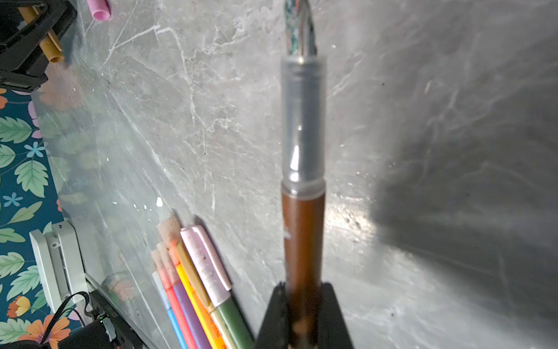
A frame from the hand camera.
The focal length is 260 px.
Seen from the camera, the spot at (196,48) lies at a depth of 16.0 cm.
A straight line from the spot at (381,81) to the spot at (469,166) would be 4.0 cm long.
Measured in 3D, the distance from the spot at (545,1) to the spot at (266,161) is 11.9 cm.
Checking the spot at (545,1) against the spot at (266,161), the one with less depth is the spot at (545,1).
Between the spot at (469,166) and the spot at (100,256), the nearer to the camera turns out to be the spot at (469,166).
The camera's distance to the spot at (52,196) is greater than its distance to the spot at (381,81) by 55.9 cm.
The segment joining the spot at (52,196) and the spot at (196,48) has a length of 68.4 cm.
